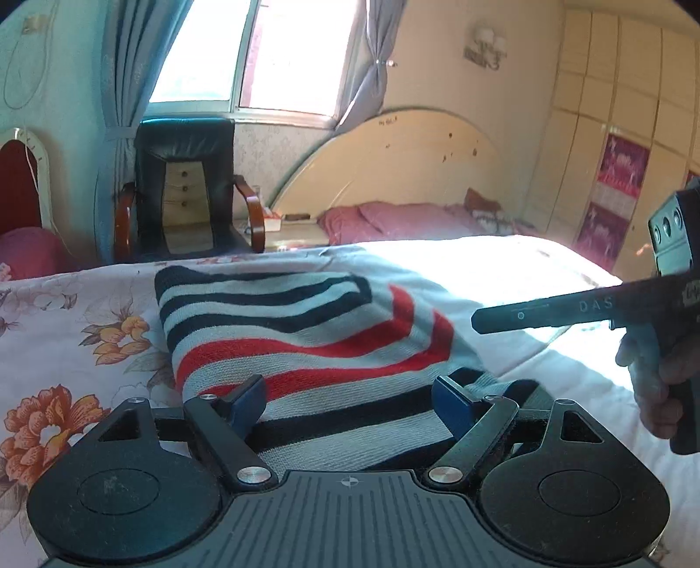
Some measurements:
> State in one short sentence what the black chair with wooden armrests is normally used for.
It is used for sitting on.
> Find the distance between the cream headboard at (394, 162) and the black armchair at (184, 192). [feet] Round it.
4 feet
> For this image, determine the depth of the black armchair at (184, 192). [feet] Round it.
4 feet
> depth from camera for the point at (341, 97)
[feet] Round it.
5 feet
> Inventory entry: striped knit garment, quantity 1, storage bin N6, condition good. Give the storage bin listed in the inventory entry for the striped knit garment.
Bin N6
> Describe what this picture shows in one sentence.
A folded striped cloth in white, black and red lies on a flower-patterned bed cover between black gripper jaws, with a hand holding a dark device on the right and a bedroom with a chair, a window and another bed behind.
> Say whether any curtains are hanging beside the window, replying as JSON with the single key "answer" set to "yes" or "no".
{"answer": "yes"}
